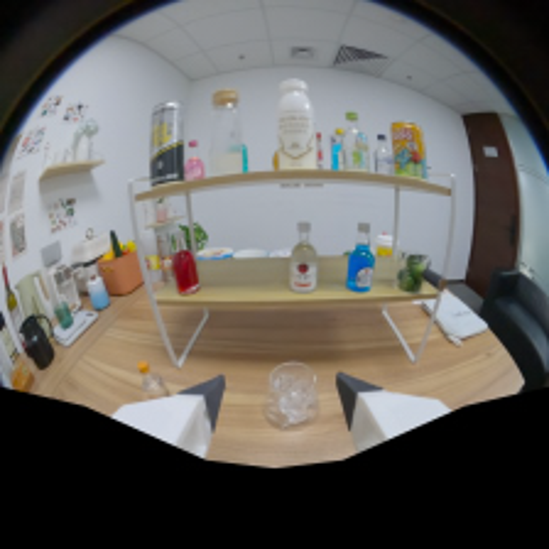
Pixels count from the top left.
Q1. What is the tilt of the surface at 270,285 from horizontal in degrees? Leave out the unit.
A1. 0

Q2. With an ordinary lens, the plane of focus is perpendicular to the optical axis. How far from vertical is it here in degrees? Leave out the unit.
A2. 22

